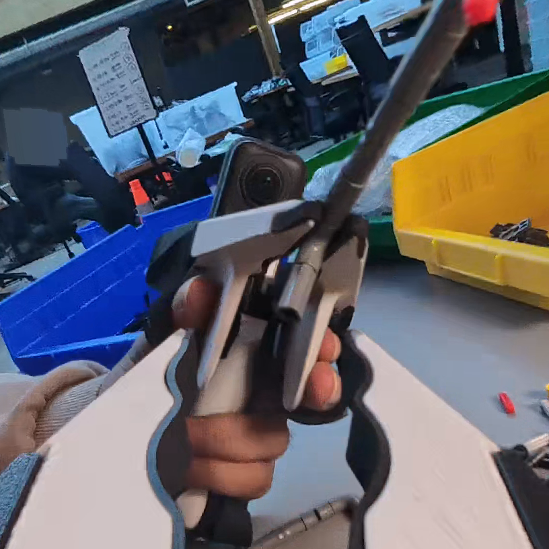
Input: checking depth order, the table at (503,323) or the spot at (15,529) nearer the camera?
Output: spot at (15,529)
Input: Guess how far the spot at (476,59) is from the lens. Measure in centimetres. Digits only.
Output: 537.6
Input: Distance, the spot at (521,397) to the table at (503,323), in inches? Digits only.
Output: 3.6
